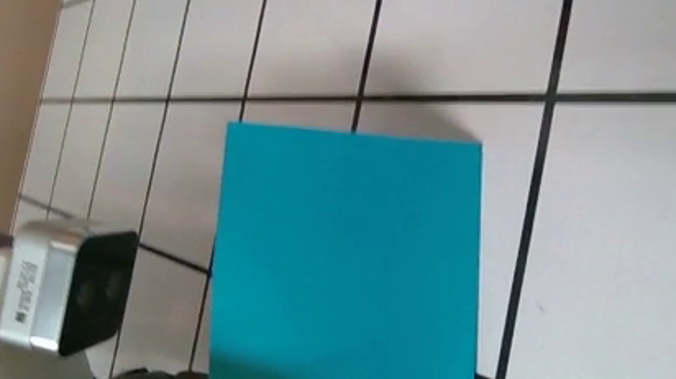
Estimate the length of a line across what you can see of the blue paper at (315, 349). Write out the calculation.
Actual size: about 9.4 cm
Edge pixels: (212, 346), (475, 355)
Apparent size = sqrt((475 - 212)^2 + (355 - 346)^2) = 263 px
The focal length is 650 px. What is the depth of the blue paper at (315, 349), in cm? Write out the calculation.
Depth = focal length * actual size / apparent size = 650 * 9.4 / 263 = 23.2 cm
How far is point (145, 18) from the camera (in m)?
0.499
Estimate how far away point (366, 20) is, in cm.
30.3
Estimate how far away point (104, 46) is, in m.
0.556
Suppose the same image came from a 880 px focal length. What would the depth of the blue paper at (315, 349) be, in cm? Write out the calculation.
Depth = focal length * actual size / apparent size = 880 * 9.4 / 263 = 31.5 cm
